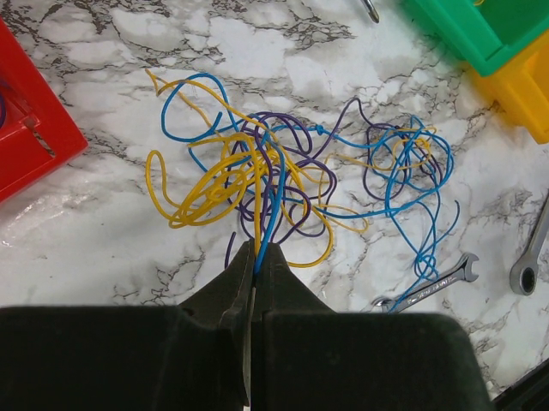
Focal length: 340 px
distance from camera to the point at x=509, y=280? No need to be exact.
38 centimetres
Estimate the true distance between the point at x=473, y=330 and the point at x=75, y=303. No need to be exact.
36 centimetres
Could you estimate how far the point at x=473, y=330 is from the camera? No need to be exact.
34 centimetres
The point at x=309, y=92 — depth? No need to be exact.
26 centimetres
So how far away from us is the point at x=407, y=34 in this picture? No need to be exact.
31 centimetres
